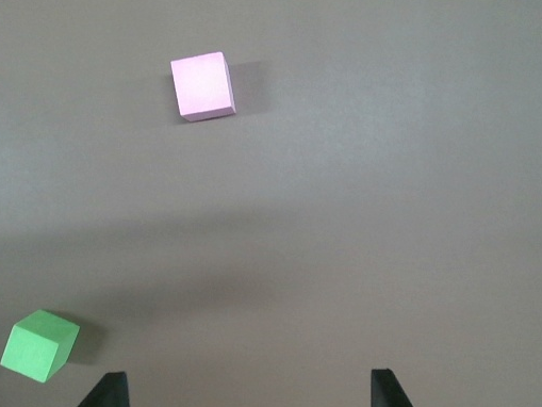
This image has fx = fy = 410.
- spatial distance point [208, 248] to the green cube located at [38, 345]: 24.0 cm
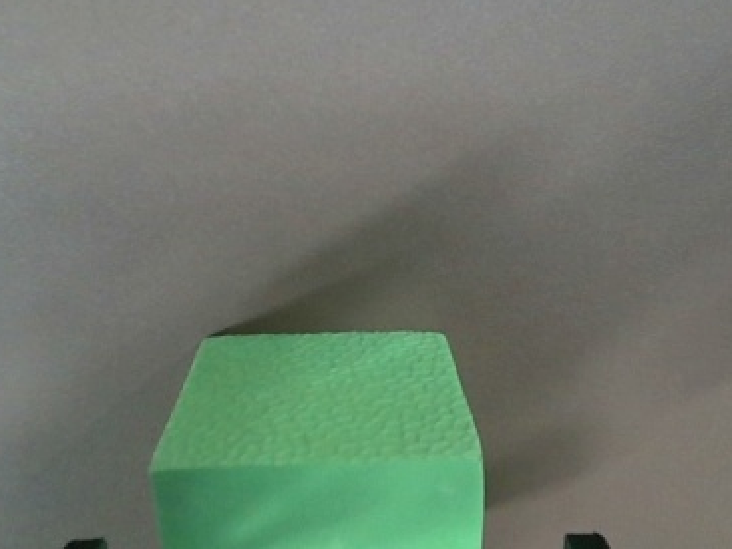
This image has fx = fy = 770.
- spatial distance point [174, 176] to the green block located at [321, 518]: 8.5 cm
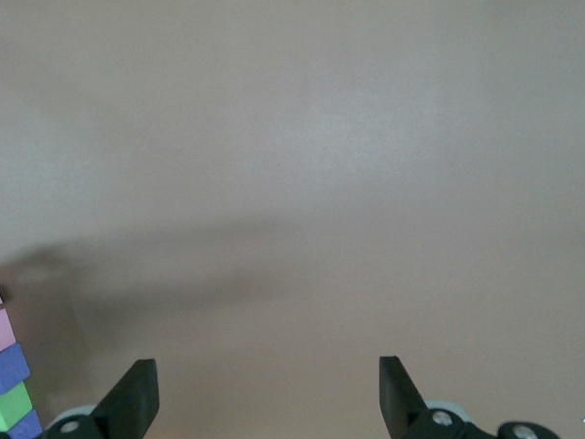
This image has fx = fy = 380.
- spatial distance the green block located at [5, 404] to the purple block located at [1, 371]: 5.6 cm
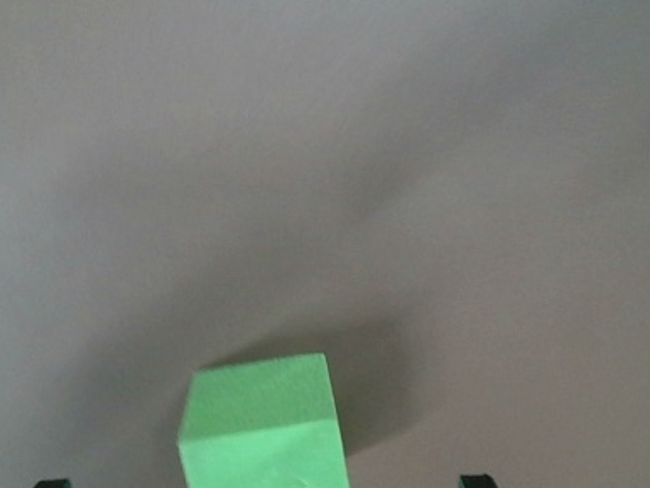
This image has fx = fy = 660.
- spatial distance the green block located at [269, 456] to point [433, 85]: 15.3 cm
